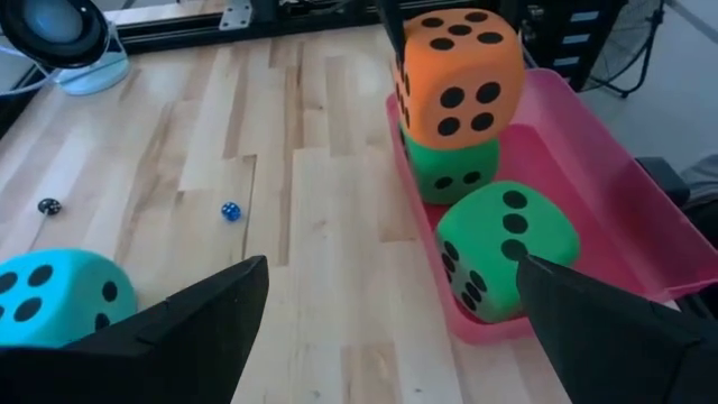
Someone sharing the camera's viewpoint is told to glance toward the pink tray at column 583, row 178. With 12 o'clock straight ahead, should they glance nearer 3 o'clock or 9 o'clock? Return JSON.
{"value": "3 o'clock"}

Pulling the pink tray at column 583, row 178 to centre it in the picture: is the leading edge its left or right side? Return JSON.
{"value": "left"}

